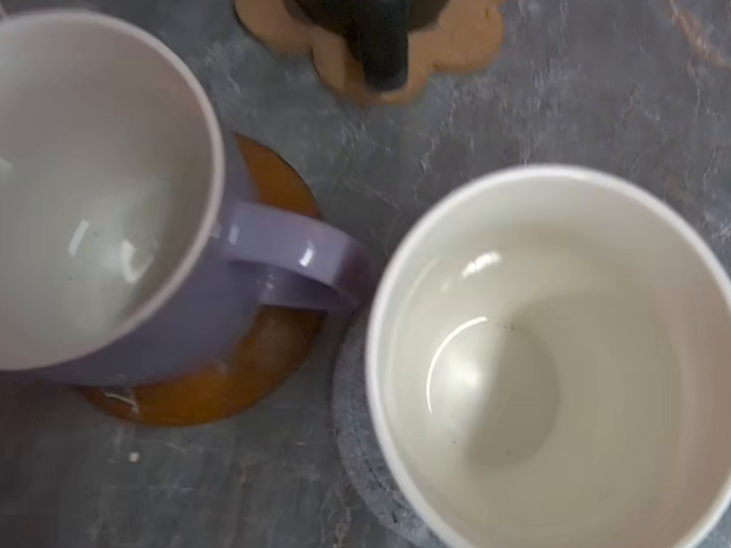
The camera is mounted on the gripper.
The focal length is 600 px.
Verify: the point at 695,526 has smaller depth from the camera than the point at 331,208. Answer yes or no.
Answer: Yes
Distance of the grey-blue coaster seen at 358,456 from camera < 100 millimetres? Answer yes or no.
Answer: No
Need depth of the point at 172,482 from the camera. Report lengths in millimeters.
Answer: 230 millimetres
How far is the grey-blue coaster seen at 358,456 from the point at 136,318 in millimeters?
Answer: 109 millimetres
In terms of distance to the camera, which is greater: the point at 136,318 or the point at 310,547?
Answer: The point at 310,547
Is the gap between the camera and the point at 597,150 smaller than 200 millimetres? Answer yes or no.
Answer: No
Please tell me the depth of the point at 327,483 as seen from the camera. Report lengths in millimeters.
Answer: 225 millimetres
